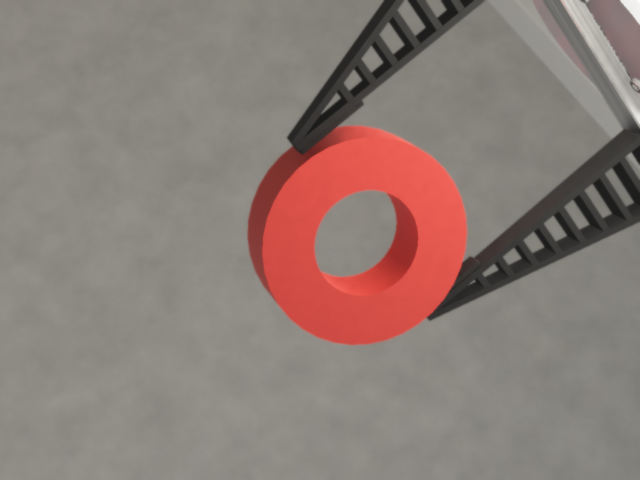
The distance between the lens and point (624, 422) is 1.57 m.
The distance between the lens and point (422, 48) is 0.34 m.
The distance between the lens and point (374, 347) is 1.62 m.
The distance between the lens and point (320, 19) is 1.90 m.
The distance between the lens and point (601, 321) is 1.65 m.
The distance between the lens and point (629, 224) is 0.37 m.
